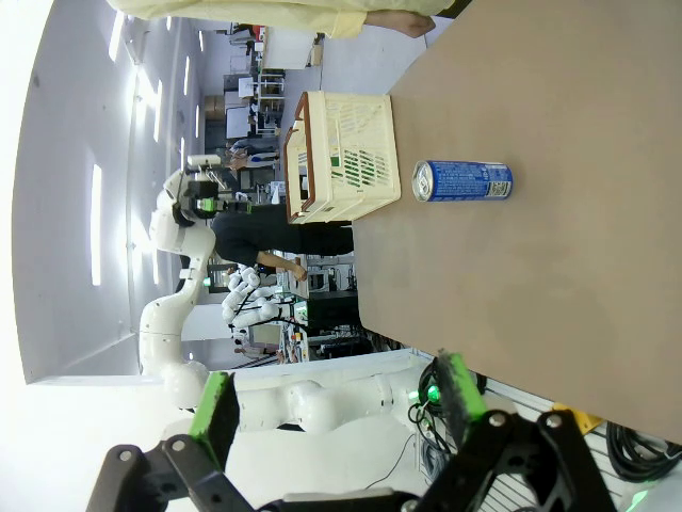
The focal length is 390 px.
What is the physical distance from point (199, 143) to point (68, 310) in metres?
3.534

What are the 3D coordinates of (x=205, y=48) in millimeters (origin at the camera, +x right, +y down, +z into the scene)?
(-2104, -3337, 5063)

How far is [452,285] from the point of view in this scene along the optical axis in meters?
0.662

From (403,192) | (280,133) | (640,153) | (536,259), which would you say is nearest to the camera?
(640,153)

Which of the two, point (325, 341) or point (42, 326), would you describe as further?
point (325, 341)

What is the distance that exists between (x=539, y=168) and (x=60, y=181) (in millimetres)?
3054

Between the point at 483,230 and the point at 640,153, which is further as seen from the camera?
the point at 483,230

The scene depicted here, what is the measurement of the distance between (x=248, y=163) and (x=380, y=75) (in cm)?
298.4

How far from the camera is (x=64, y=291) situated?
7.703 ft

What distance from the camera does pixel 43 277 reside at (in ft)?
6.798

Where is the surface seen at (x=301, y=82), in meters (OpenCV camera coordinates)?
(-0.579, -2.651, 5.196)

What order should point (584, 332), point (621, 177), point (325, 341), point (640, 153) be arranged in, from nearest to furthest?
point (640, 153) < point (621, 177) < point (584, 332) < point (325, 341)

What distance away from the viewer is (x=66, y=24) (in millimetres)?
2014

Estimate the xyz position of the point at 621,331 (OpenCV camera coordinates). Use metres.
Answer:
(0.296, 0.071, 0.322)

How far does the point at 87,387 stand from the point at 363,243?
1.525m

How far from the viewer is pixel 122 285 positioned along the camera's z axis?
337.4 centimetres

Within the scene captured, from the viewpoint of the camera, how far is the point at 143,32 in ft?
11.881

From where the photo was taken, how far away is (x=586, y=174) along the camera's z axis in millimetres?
357

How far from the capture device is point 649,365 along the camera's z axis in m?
0.284

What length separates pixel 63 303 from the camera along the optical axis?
2.315 m

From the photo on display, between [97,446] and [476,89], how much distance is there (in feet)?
6.892

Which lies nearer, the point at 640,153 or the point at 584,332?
the point at 640,153

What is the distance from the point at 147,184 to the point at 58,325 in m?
2.372
